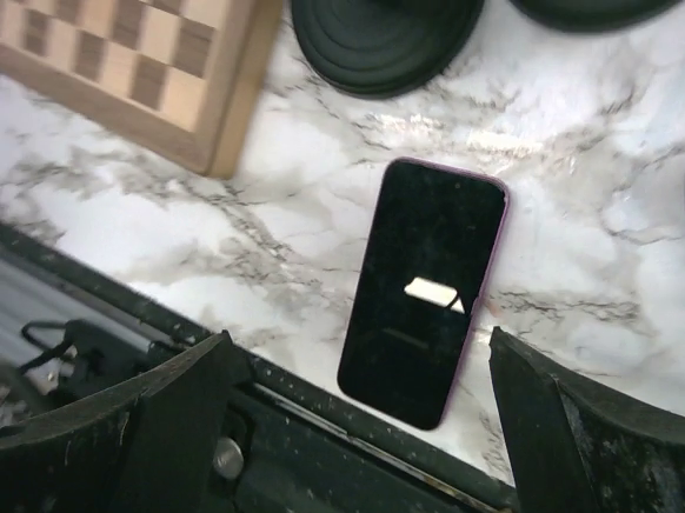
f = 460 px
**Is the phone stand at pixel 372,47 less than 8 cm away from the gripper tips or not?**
No

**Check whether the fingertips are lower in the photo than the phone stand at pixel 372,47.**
Yes

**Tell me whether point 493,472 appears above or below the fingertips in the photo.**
Below

